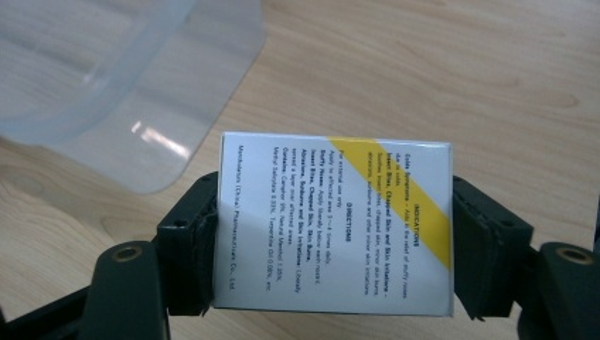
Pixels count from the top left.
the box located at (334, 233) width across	5.9 cm
